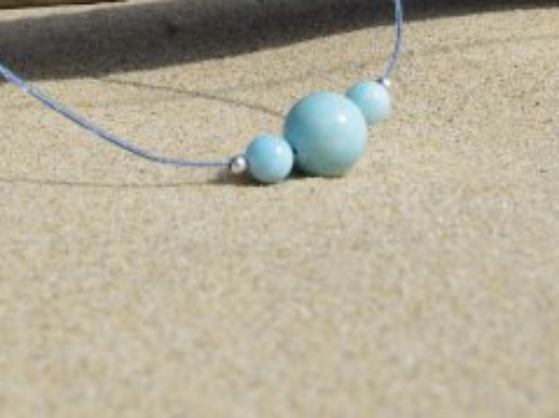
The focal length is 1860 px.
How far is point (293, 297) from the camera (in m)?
0.268
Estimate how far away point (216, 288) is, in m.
0.272
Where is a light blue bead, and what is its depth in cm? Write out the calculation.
Pixel: (326, 134)
Opposite edges: (309, 94), (342, 173)
Size in the image = √((342 - 309)² + (173 - 94)²) = 86 px
True size ≈ 1.4 cm
Distance from the camera = focal length × true size / size in the image = 1860 × 1.4 / 86 = 30.3 cm
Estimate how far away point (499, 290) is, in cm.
26.6
